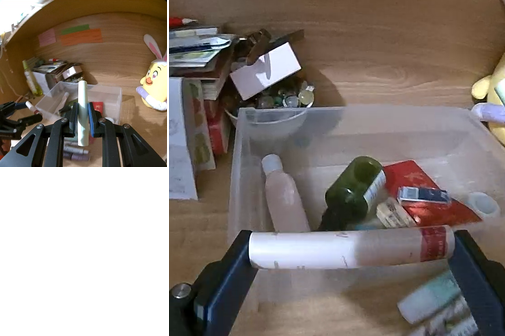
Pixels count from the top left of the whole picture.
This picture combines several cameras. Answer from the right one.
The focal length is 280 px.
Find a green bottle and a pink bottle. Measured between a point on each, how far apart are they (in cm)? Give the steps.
Green bottle: at (352, 187), depth ≈ 23.9 cm
Pink bottle: at (284, 197), depth ≈ 25.1 cm
Gap in the image plane ≈ 6.4 cm
Depth gap = 25.1 - 23.9 = 1.2 cm
Straight-line distance = sqrt(gap in the image plane^2 + depth gap^2) = sqrt(6.4^2 + 1.2^2) = 6.5 cm
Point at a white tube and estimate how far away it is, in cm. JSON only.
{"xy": [350, 248], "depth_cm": 10.2}
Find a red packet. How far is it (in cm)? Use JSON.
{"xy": [438, 215], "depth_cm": 24.9}
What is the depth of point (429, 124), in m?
0.32
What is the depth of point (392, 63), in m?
0.39
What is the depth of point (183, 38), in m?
0.21
